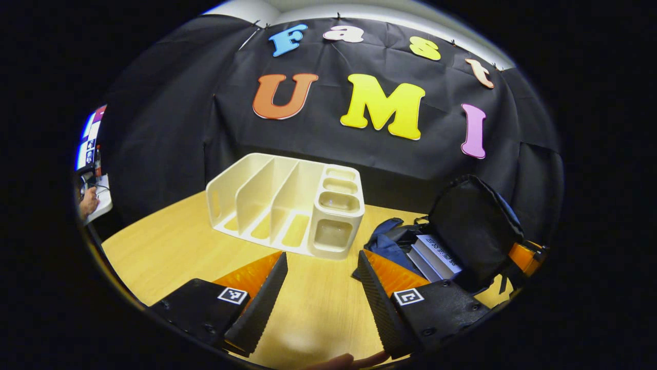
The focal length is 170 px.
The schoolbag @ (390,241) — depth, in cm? 36.9
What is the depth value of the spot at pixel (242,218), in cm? 33.2
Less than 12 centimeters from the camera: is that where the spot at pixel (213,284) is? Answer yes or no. yes
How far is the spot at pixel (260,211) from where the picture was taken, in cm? 43.8
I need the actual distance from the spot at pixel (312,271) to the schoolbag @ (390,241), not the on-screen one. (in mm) 212
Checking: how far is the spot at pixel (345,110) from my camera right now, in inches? 24.1
